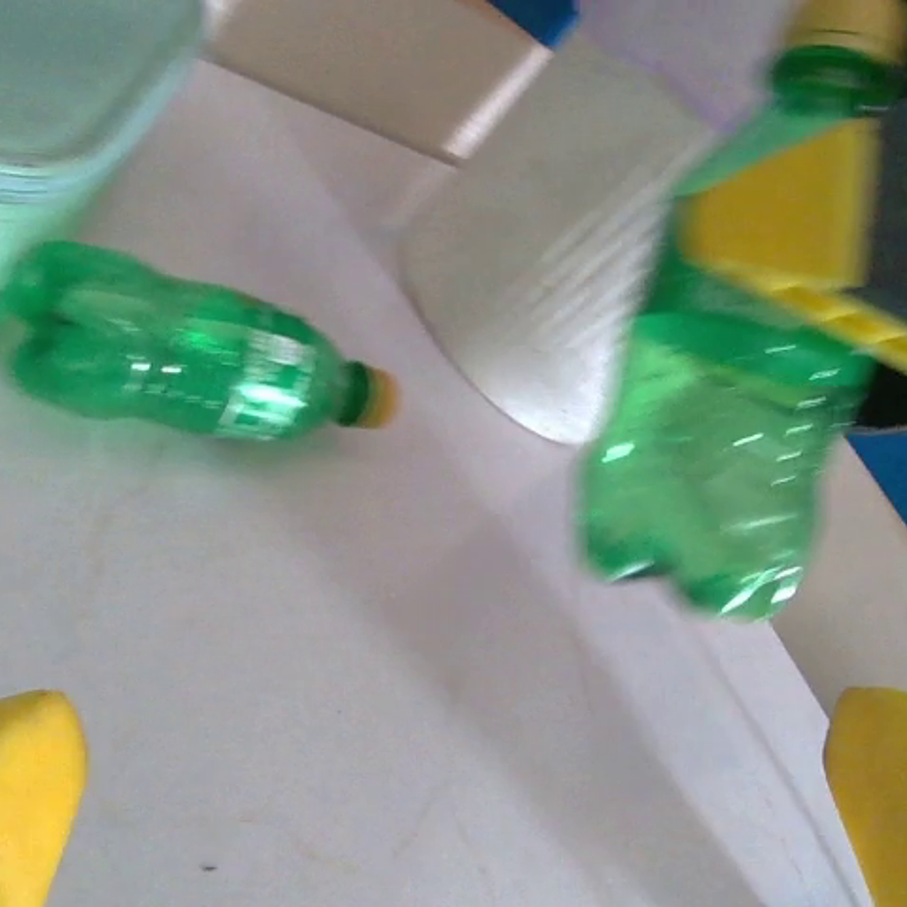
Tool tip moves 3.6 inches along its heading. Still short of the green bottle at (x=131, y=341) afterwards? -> yes
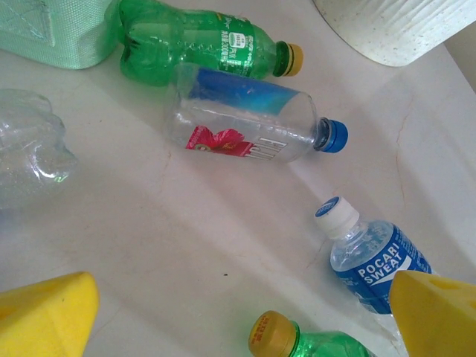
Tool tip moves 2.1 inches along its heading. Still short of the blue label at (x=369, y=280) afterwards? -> yes
